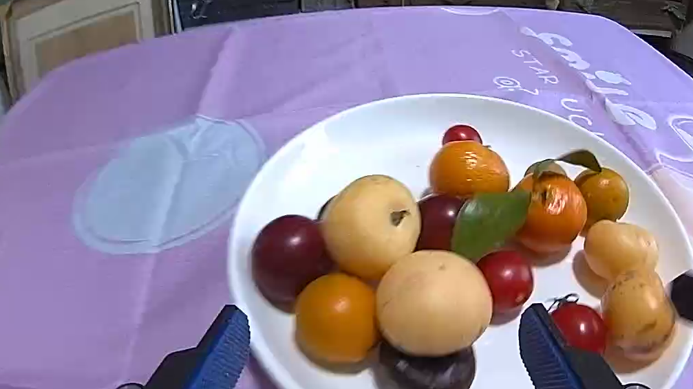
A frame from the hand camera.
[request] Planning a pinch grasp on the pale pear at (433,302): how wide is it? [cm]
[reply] ~4.5 cm.
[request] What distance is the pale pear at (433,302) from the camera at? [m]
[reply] ~0.151 m.
